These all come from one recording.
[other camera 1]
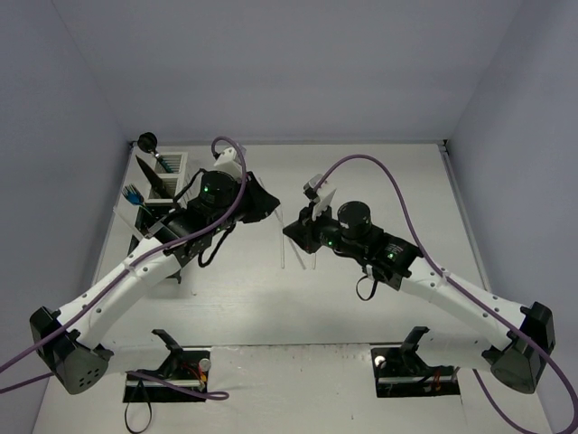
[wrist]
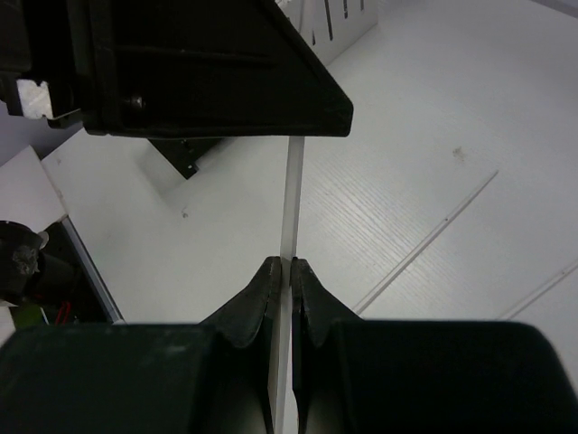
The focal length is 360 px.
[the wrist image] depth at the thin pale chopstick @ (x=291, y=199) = 0.148 meters
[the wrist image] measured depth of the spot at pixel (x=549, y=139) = 0.403 meters
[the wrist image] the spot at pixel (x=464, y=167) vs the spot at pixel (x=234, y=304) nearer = the spot at pixel (x=234, y=304)
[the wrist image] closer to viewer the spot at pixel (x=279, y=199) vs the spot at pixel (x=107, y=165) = the spot at pixel (x=279, y=199)
